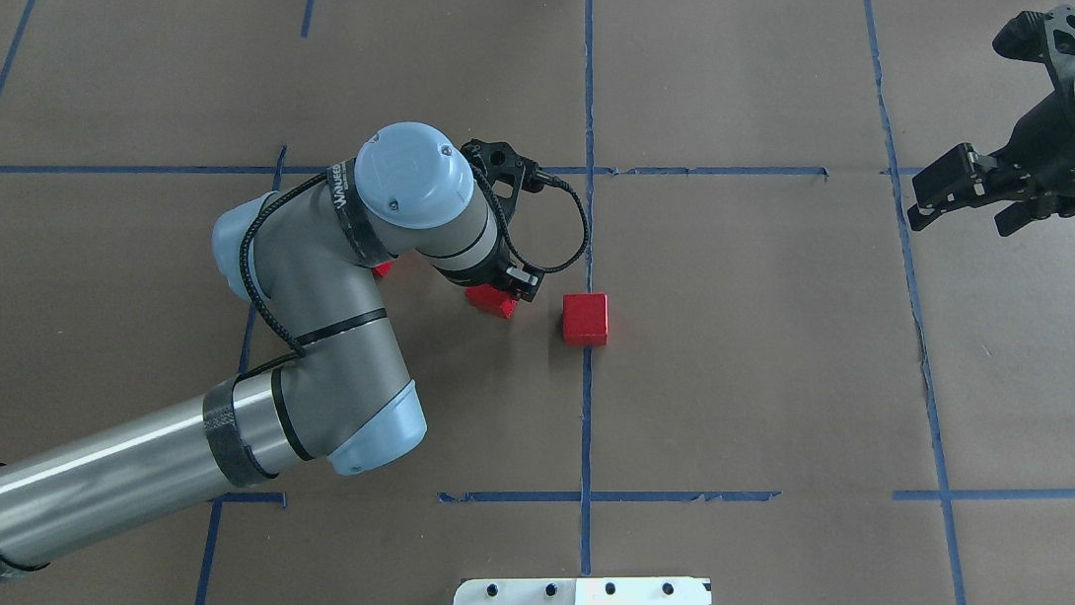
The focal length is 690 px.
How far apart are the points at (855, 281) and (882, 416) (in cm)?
16.3
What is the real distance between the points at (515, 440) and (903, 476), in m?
0.434
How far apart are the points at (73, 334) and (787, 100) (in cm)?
93.7
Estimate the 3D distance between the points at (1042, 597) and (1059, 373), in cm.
24.7
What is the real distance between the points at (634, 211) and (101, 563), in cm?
70.1
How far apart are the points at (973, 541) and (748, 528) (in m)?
0.243
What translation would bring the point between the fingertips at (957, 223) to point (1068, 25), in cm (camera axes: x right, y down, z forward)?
2.1, -14.1, -12.0
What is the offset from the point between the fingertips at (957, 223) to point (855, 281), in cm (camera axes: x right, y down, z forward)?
-1.3, 6.2, 21.9
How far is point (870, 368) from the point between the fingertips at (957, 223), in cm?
24.4
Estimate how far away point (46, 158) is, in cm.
89.8
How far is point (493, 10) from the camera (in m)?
0.986
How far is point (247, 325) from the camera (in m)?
0.820
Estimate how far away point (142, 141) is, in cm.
90.3
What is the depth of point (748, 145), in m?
0.908
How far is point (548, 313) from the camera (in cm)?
82.8
